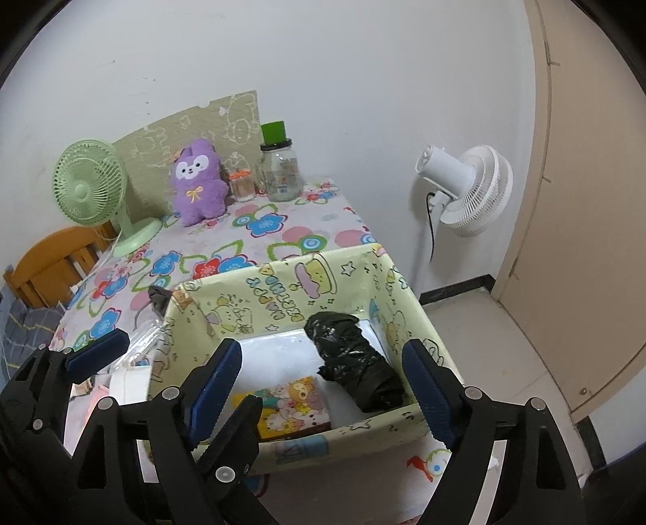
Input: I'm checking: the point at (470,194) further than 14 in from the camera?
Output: yep
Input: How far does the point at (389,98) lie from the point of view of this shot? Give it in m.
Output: I'd say 0.56 m.
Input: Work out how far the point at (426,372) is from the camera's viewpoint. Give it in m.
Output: 0.08 m or so.
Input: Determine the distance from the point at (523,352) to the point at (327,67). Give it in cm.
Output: Just about 140 cm.
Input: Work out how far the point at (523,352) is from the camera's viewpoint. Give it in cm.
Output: Estimated at 88 cm.
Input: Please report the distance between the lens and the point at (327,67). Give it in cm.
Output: It's 48 cm away.
